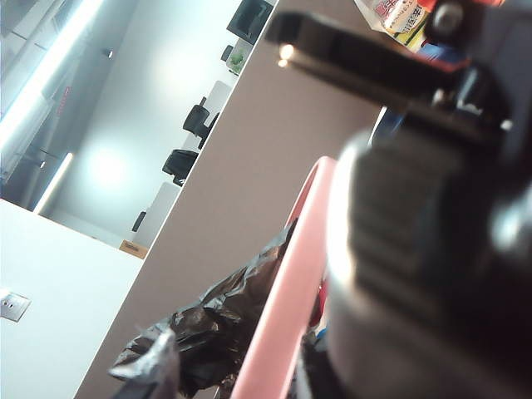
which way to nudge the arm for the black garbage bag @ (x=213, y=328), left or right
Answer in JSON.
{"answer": "left"}
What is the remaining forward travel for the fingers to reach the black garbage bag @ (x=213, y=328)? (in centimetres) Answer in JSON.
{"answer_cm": 10}
